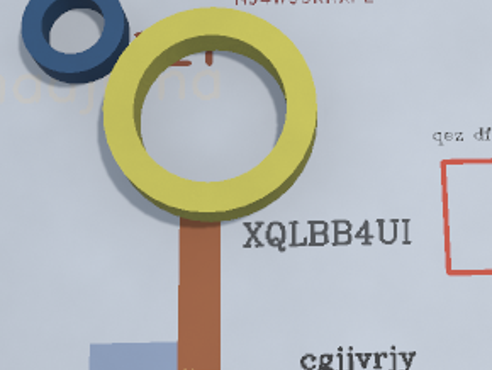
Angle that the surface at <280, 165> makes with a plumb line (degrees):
90
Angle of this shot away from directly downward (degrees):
13
